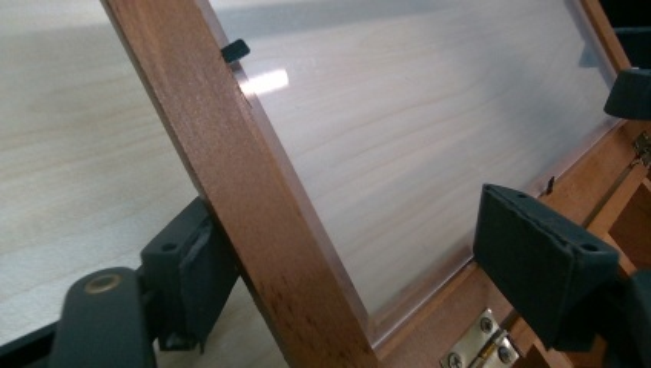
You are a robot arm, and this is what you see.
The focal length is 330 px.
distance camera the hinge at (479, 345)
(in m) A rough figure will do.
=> 0.09 m.
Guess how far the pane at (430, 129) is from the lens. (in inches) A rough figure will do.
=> 8 in.
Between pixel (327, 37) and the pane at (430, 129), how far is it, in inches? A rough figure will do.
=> 3 in.
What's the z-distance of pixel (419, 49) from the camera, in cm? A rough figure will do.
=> 23 cm.
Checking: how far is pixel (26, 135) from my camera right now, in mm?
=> 116 mm.
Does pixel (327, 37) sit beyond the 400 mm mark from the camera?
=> No.
